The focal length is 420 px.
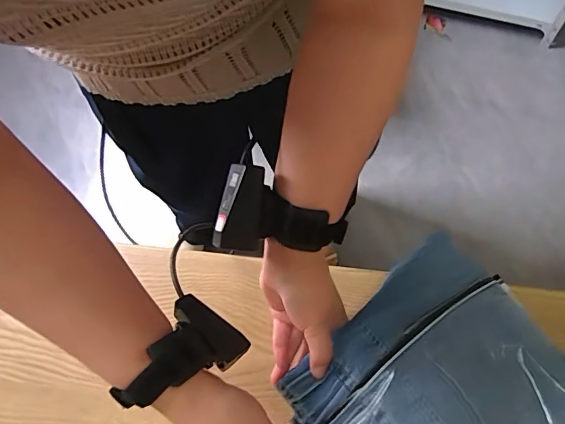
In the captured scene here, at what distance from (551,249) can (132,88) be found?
1.11 meters

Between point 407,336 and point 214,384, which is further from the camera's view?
point 407,336

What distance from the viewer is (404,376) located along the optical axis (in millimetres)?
340

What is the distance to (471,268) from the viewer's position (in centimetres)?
39.5

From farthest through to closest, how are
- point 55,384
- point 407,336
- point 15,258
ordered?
point 55,384 → point 407,336 → point 15,258

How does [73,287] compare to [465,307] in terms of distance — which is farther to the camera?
[465,307]

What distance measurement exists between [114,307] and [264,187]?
14.1 cm

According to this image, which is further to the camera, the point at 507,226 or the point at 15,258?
the point at 507,226

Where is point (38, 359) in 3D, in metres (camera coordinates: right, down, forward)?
(-0.252, 0.161, 0.488)

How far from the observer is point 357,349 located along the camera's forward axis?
0.36m

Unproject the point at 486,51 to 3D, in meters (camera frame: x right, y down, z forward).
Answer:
(0.676, -0.521, 1.355)

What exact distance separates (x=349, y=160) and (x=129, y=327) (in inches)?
8.07

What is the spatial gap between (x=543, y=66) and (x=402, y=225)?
0.69m

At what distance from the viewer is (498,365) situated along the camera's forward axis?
0.34 meters

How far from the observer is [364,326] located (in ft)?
1.21

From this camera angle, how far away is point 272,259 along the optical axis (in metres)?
0.37

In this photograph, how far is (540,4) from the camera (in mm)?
1278

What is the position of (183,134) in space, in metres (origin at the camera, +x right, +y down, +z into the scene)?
(-0.103, -0.083, 0.513)

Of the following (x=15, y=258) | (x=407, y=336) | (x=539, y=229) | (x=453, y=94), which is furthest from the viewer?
(x=453, y=94)

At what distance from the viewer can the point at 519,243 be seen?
109.7cm

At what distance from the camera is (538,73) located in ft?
4.19

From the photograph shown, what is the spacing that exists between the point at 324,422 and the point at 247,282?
7.02 inches

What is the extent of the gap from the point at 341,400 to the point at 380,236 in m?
0.93
